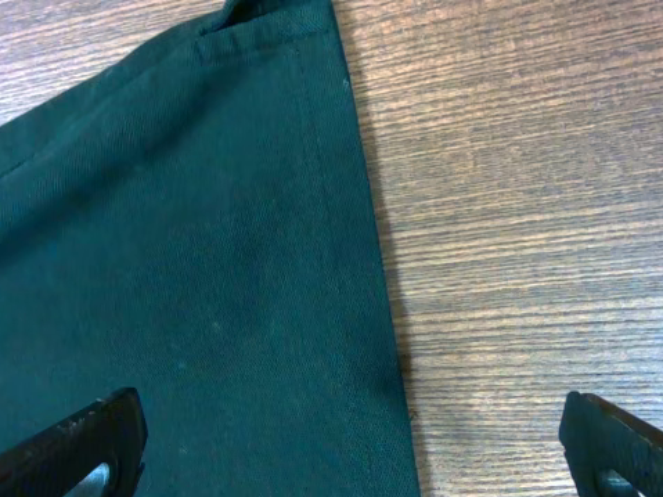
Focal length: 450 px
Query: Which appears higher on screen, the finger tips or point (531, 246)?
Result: point (531, 246)
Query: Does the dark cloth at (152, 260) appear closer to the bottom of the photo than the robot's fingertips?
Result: no
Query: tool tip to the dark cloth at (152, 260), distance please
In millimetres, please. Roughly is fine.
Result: 107 millimeters
